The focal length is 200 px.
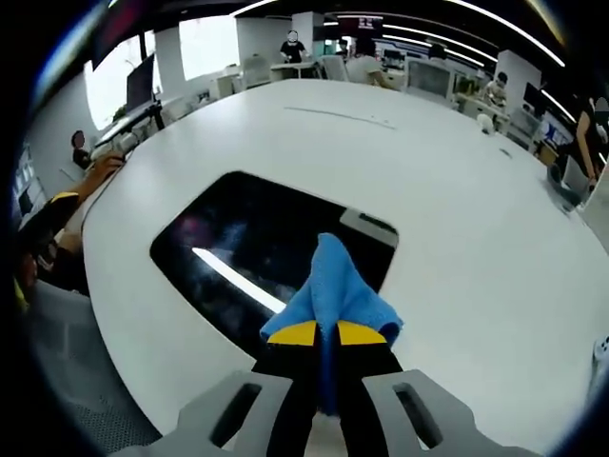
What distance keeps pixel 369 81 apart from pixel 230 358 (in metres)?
2.134

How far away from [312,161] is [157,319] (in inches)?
10.37

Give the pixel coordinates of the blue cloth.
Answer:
(333, 290)

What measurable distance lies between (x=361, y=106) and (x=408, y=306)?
0.536m

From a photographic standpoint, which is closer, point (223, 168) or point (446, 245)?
point (446, 245)

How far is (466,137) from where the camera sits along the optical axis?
39.9 centimetres

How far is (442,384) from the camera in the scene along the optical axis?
9.4cm

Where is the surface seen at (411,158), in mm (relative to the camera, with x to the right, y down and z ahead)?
(154, -120, 281)

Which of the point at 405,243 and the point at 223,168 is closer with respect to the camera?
the point at 405,243

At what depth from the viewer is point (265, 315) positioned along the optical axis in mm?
132

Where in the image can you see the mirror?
(257,257)

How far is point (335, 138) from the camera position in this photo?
31.8cm

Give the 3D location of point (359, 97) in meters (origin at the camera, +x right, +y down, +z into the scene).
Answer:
(0.148, -0.460, 0.559)

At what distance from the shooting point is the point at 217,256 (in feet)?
0.539

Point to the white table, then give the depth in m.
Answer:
(457, 209), 0.207 m

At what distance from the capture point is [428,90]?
47.61 inches

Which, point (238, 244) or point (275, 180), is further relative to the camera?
point (275, 180)

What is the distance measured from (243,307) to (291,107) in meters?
0.515

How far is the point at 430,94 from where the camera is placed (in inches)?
48.05

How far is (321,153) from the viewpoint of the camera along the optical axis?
0.923 ft
